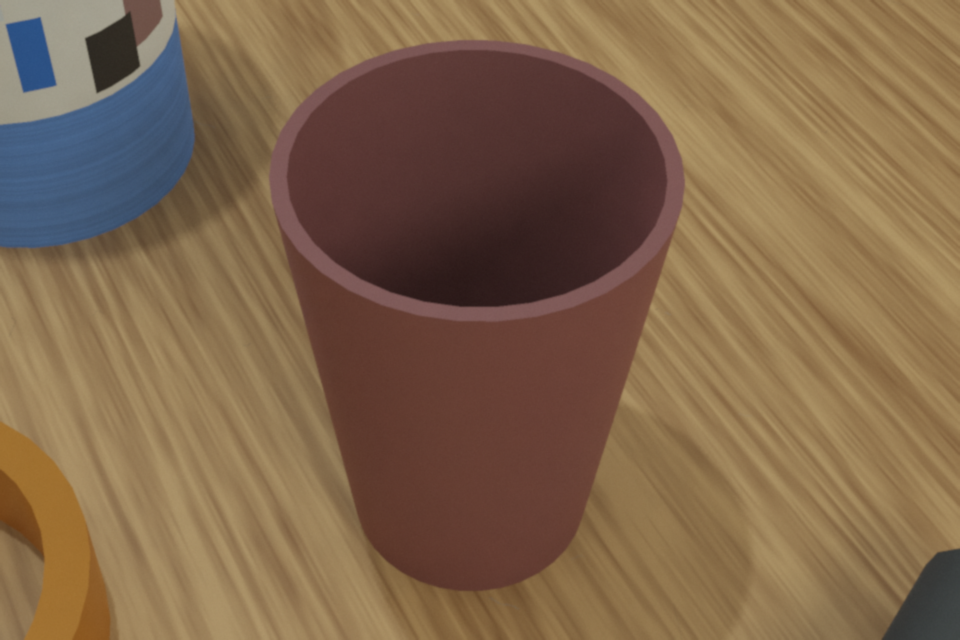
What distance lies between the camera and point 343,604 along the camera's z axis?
0.313 metres

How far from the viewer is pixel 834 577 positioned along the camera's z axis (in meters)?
0.319

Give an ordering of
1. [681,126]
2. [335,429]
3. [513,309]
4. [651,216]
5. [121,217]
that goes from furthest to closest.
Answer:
[681,126] > [121,217] > [335,429] > [651,216] > [513,309]

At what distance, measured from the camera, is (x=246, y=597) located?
0.313m

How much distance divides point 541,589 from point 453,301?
0.206 ft

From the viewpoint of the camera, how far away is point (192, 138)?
1.326 feet

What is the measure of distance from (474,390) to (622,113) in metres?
0.060

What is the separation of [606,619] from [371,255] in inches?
3.46

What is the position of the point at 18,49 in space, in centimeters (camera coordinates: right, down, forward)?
(-10.1, -5.9, 33.6)

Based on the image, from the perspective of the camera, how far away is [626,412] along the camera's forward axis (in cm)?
34.8

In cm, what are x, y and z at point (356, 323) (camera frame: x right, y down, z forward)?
(-2.0, 0.1, 24.9)

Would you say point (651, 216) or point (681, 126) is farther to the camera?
point (681, 126)

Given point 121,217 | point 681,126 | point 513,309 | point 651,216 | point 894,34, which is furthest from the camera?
point 894,34

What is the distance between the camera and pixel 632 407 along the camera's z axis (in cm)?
34.9

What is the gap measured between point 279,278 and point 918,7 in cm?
21.2

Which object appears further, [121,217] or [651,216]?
[121,217]

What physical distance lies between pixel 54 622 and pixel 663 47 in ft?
0.799

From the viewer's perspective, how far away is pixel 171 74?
378 millimetres

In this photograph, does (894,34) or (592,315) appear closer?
(592,315)

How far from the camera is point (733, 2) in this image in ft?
1.485

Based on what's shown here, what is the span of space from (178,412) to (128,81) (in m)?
0.080

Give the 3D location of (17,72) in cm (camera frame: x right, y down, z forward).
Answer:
(-10.3, -5.5, 34.0)

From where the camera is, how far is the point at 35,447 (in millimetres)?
308
